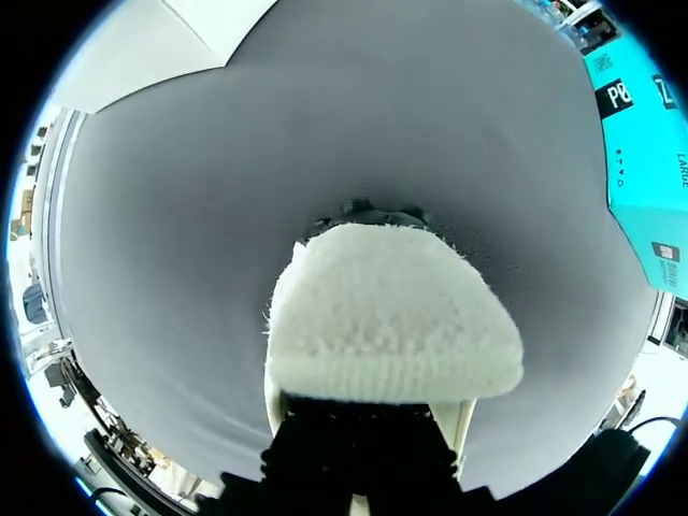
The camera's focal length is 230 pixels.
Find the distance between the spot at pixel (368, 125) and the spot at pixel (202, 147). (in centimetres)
12.0 centimetres
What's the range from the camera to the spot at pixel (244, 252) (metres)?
The depth is 0.133 metres.
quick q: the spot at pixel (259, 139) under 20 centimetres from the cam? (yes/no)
Yes
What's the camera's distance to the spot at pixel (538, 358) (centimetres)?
15.5 centimetres, roughly.
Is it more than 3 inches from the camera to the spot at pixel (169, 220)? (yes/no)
Yes
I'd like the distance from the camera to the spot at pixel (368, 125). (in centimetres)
12.1 centimetres from the camera.
